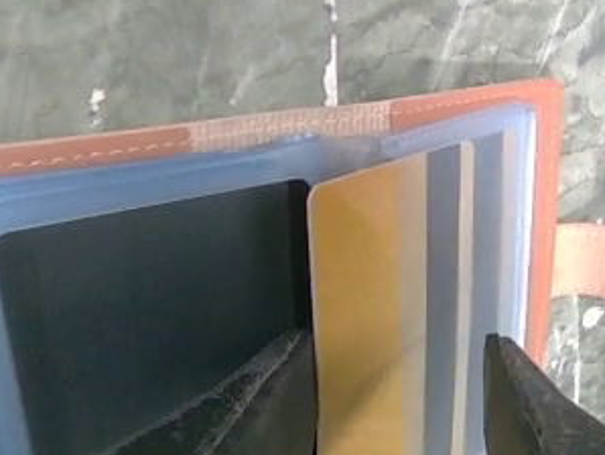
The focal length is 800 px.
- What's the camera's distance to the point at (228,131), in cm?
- 16.4 cm
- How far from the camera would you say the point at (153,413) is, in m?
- 0.139 m
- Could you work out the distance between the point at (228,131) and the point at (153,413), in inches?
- 2.3 in
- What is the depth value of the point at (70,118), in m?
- 0.153 m
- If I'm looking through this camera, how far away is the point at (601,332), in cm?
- 23.1 cm
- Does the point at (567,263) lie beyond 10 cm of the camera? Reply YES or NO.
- YES
